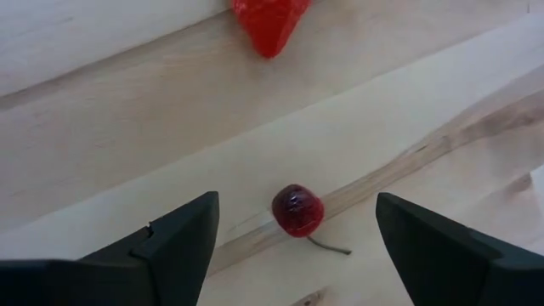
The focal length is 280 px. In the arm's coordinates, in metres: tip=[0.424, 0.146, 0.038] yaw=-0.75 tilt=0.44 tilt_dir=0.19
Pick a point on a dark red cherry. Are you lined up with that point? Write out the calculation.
Dark red cherry: at (297, 211)
Spot straight below the gripper: (292, 200)
Gap right in the image ~ 0.002 m
Gap up in the image ~ -0.004 m
Image right, in the arm's axes = (cos(yaw), sin(yaw)) = (cos(-0.75), sin(-0.75)) = (0.732, -0.682)
Image up, in the arm's axes = (-sin(yaw), cos(yaw)) = (0.682, 0.732)
Move = gap right * image right + gap up * image up = 0.002 * (0.732, -0.682) + (-0.004) * (0.682, 0.732) = (-0.001, -0.004) m
New position = tip + move = (0.424, 0.146) + (-0.001, -0.004) = (0.423, 0.142) m
Distance to move = sqrt((-0.001)**2 + (-0.004)**2) = 0.004 m
Lined up (within 0.02 m)? 0.004 < 0.02, so yes
